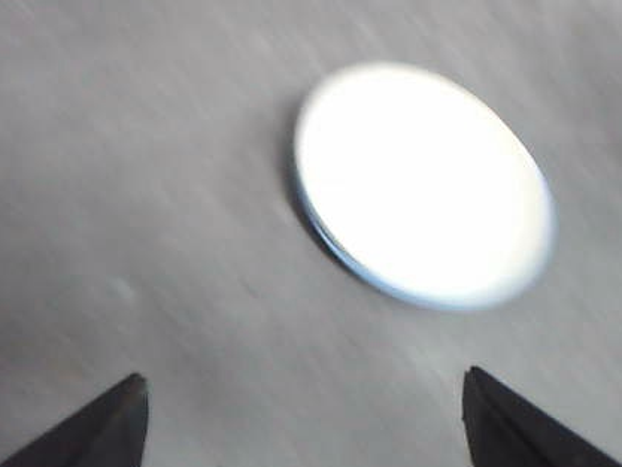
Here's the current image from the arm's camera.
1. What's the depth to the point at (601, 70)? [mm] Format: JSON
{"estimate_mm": 662}
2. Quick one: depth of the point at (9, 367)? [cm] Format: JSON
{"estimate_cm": 39.7}
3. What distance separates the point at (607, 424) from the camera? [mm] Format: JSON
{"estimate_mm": 473}
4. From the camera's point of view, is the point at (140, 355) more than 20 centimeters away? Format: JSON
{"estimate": true}
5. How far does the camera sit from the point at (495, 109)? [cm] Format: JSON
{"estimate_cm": 60.2}
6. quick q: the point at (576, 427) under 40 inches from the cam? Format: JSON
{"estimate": true}
